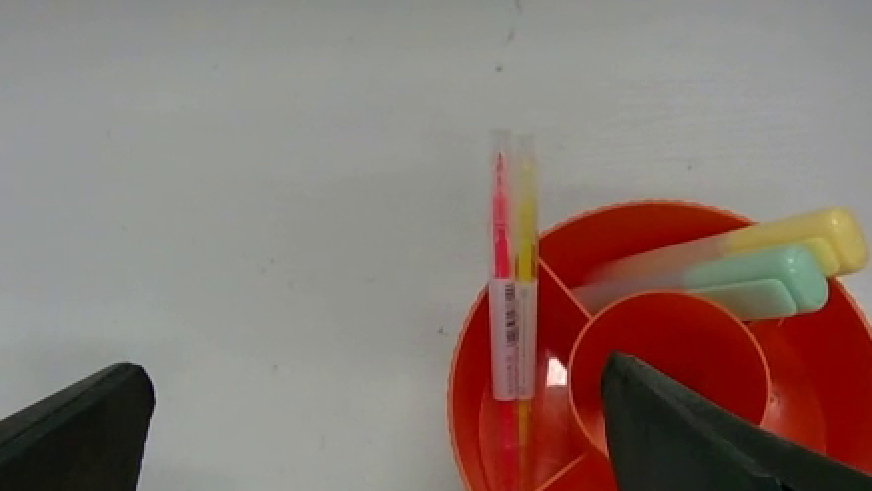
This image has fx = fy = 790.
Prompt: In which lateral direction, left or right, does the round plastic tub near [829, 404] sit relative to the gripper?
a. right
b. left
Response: a

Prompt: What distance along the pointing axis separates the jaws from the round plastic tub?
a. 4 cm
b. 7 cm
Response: b

